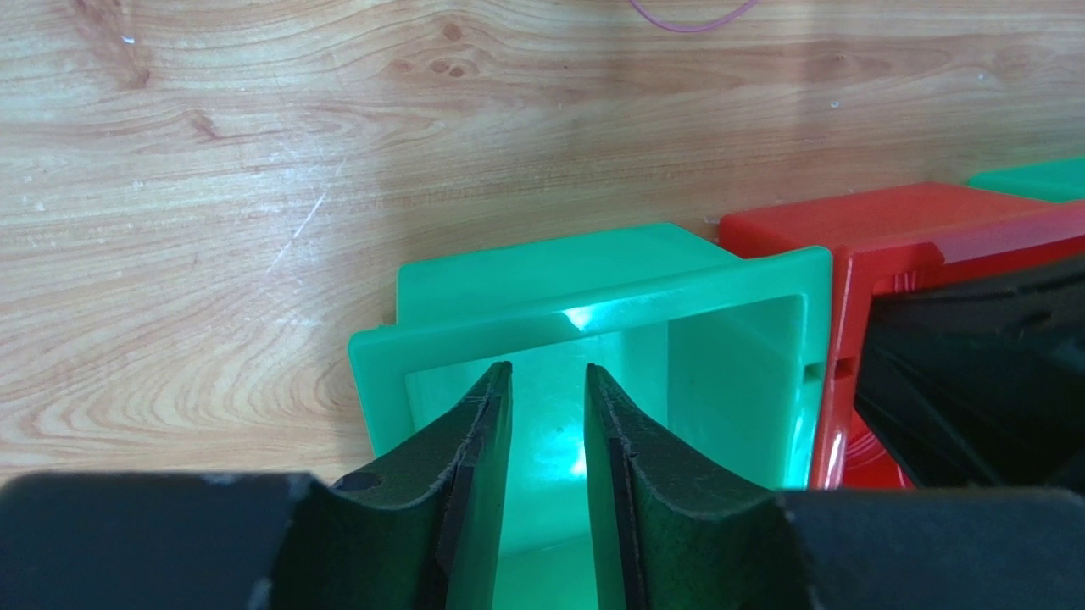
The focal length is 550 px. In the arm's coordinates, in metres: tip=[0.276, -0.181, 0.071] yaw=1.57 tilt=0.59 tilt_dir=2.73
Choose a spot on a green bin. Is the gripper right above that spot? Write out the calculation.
Green bin: pixel (561, 273)
Spot straight below the gripper: (505, 307)
Error right in the image ≈ 0.010 m
Error up in the image ≈ 0.024 m
Image right, in the arm's axes = (cos(yaw), sin(yaw)) = (cos(1.57), sin(1.57)) = (0.001, 1.000)
Image up, in the arm's axes = (-sin(yaw), cos(yaw)) = (-1.000, 0.001)
Move = error right × image right + error up × image up = 0.010 × (0.001, 1.000) + 0.024 × (-1.000, 0.001) = (-0.024, 0.010) m
New position = tip + move = (0.276, -0.181) + (-0.024, 0.010) = (0.252, -0.171) m
Length of the move = √((-0.024)² + 0.010²) = 0.026 m
Lined up (within 0.02 m)? 0.026 ≥ 0.02, so no
